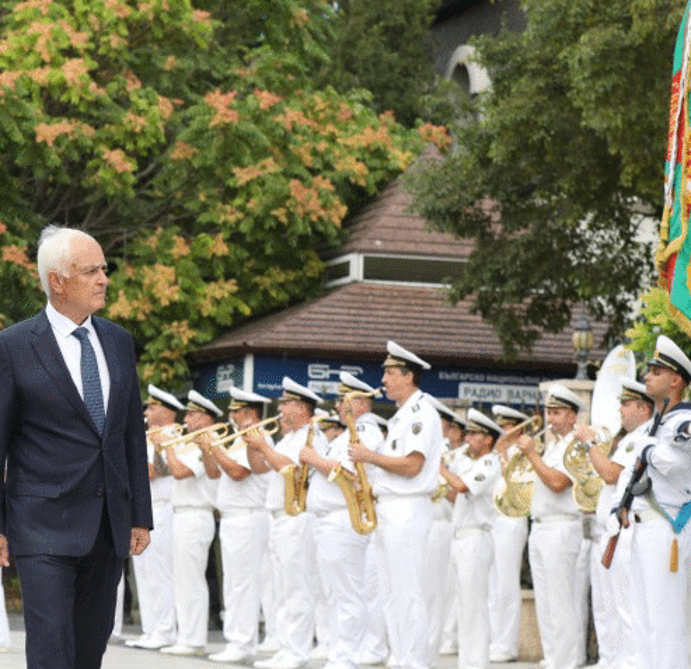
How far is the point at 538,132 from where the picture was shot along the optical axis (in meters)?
23.5

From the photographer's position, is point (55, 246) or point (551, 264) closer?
point (55, 246)

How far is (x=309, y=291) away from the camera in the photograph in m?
30.9

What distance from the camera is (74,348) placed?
26.3ft

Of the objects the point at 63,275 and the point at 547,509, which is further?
the point at 547,509

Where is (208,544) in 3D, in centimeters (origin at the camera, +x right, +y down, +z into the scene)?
(-121, 185, 1912)

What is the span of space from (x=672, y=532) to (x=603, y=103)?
9480 mm

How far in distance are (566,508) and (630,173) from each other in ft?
20.9

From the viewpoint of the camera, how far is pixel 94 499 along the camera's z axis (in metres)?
7.86

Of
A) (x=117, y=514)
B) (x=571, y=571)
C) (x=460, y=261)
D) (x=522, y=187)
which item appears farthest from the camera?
(x=460, y=261)

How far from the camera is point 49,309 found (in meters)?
8.11

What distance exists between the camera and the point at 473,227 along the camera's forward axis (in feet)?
88.4

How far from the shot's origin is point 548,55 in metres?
23.3

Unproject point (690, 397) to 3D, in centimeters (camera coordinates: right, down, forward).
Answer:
(276, 51, 1741)

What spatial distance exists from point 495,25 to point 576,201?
52.2 ft

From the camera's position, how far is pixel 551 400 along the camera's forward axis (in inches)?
650

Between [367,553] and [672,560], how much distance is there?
264 inches

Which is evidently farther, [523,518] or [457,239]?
[457,239]

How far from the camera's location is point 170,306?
2914 centimetres

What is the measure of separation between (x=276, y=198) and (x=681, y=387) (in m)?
16.6

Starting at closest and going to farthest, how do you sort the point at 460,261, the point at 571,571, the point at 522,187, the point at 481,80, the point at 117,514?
1. the point at 117,514
2. the point at 571,571
3. the point at 522,187
4. the point at 460,261
5. the point at 481,80

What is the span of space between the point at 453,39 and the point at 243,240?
13.8 metres

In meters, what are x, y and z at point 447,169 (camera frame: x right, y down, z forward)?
(1.25, -2.02, 26.62)
